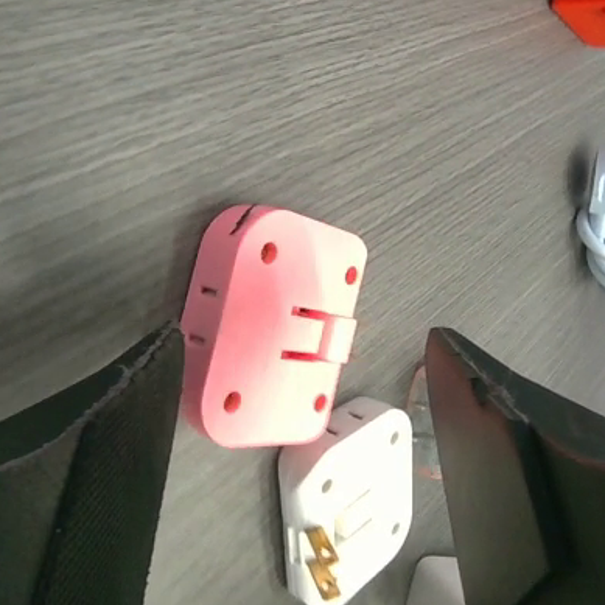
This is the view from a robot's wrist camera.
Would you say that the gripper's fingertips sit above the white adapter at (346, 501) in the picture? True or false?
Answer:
True.
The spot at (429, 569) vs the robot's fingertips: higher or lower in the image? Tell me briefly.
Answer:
The spot at (429, 569) is lower in the image.
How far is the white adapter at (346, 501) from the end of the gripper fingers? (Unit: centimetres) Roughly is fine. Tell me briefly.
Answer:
Around 8 centimetres to the white adapter at (346, 501).
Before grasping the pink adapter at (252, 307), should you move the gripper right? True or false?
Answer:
False
